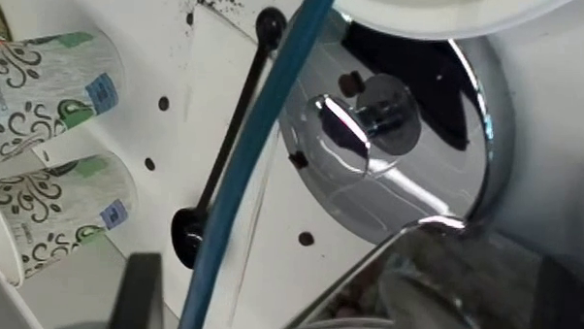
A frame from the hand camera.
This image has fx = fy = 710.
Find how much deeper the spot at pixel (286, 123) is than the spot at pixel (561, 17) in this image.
~108 mm.
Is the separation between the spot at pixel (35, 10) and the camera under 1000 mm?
Yes.
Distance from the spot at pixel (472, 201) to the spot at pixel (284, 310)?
~192 mm.
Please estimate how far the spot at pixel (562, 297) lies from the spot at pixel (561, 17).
~147 mm.
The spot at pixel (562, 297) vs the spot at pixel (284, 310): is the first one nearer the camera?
Yes.
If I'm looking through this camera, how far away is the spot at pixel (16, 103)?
~459 mm.
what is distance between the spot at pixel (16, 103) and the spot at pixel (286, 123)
~198 mm.
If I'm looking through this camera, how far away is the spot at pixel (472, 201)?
~309 mm.
